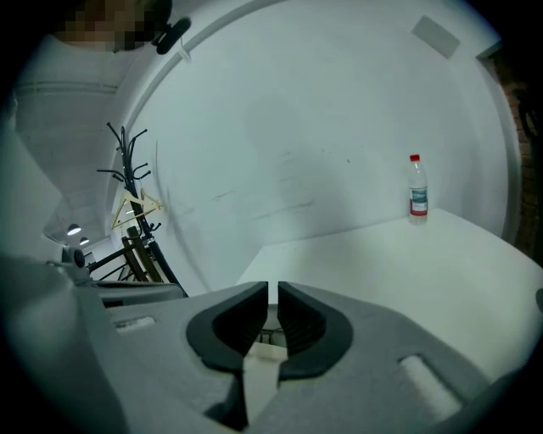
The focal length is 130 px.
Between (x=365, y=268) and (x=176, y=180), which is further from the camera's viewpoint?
(x=176, y=180)

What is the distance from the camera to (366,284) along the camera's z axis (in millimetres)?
229

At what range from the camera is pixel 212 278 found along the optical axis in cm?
84.1

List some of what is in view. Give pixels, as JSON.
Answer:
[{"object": "bottle", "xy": [417, 188]}]

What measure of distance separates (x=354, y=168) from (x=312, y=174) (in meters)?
0.15

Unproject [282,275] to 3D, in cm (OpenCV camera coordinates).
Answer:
(3.2, 18.1, 36.4)

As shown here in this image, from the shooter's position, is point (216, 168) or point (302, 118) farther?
point (216, 168)

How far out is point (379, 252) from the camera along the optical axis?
292 mm

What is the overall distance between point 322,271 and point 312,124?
0.50 m

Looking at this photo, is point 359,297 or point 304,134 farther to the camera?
point 304,134

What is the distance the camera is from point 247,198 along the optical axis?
570 millimetres

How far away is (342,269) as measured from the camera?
0.991 ft

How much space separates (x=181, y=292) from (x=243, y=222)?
1.688ft

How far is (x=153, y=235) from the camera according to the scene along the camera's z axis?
104.2 centimetres

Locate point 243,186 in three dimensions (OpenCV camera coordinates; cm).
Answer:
(-12.7, -13.3, 55.8)

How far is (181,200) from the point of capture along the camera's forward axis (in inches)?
28.55

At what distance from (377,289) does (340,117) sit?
0.54 metres

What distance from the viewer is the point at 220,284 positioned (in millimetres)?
833
